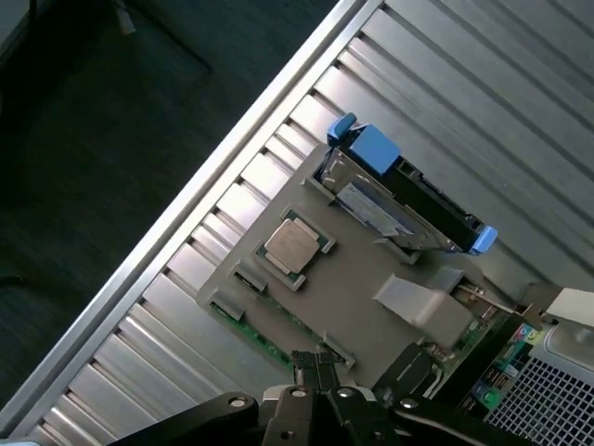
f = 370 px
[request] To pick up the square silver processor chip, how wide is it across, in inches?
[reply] 1.7 in
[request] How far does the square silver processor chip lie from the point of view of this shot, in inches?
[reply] 13.9 in
